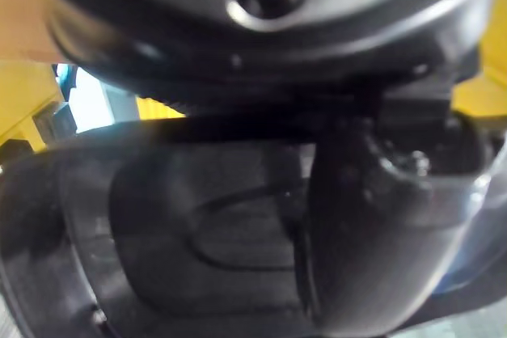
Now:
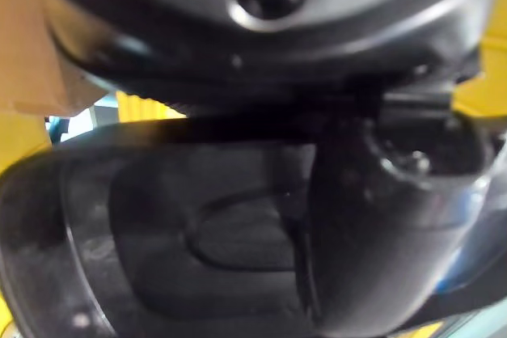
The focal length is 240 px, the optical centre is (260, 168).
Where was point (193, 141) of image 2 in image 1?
on the gripper
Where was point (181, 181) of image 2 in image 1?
moved
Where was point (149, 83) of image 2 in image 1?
on the gripper
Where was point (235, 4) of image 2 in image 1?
moved
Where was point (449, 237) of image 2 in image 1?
on the gripper
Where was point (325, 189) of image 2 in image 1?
on the gripper
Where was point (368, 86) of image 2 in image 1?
on the gripper
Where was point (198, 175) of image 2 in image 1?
moved
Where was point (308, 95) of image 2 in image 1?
on the gripper
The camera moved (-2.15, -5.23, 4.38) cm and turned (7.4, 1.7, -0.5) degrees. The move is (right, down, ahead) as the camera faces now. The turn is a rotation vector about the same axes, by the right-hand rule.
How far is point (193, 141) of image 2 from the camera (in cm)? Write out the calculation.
Match in image 1: it moves with the camera, so can't triangulate
Depth ≈ 8.0 cm
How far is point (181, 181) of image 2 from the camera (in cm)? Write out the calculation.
Match in image 1: it moved, so can't triangulate
Depth ≈ 9.8 cm
